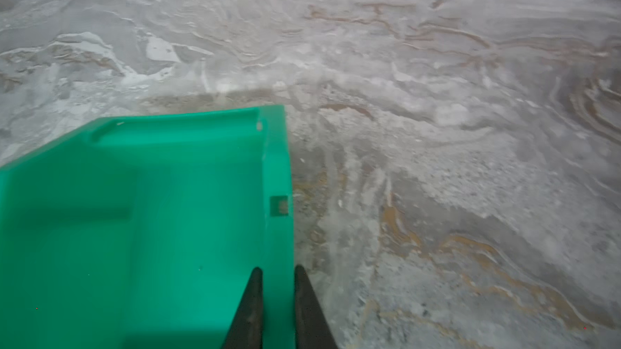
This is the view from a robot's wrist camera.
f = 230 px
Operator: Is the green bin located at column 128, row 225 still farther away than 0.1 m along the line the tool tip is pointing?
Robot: No
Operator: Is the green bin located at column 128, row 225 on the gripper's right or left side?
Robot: Left, that's it.
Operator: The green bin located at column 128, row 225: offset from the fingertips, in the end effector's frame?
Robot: Shift 0.102 m to the left, 0.032 m down and 0.062 m forward.
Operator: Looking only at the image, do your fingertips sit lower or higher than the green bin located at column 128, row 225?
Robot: The fingertips are lower in the image.
